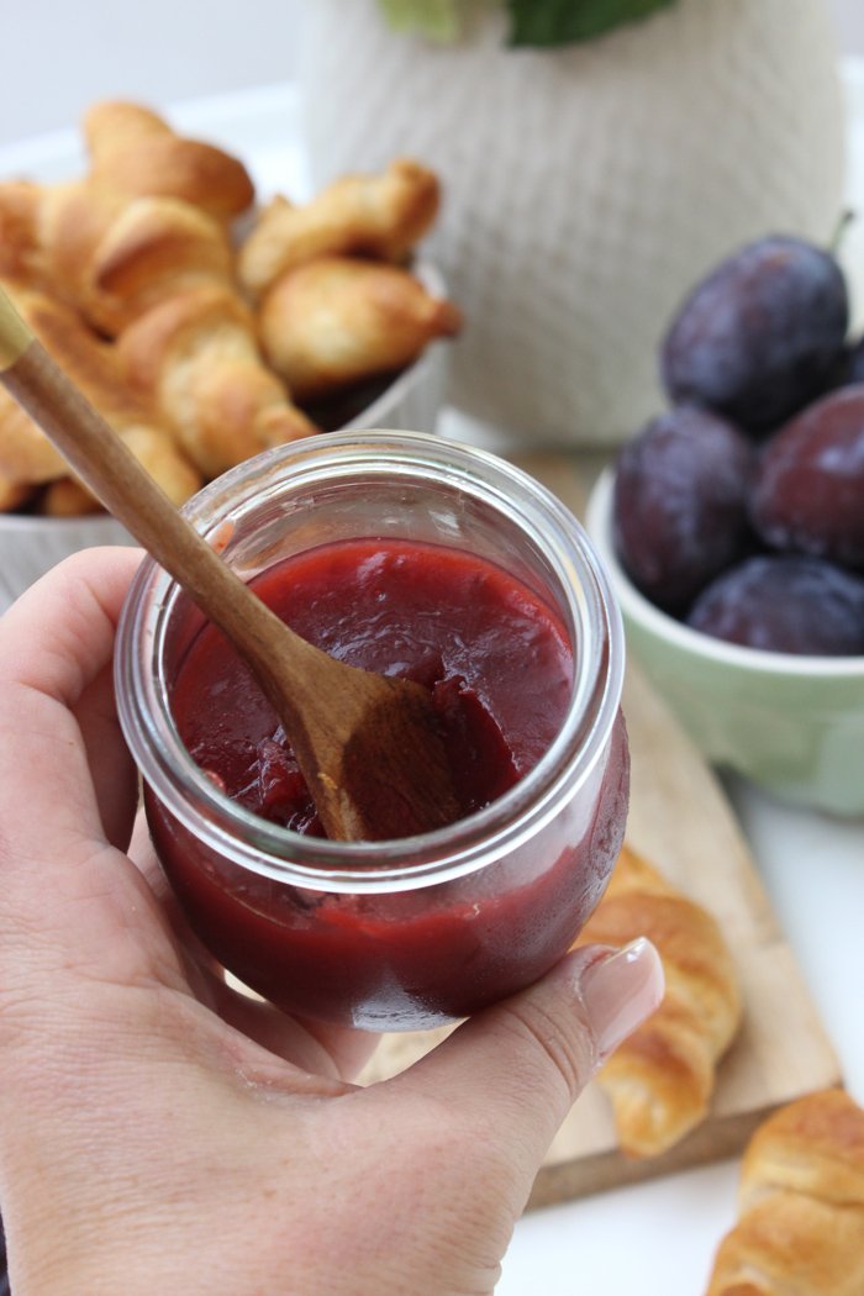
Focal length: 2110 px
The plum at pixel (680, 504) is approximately 3.1 centimetres in width.
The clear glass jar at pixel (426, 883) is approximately 8.1 centimetres in width.
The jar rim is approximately 8.2 centimetres in width.
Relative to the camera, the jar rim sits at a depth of 32.8 centimetres.
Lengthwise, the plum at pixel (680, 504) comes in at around 4.6 centimetres.
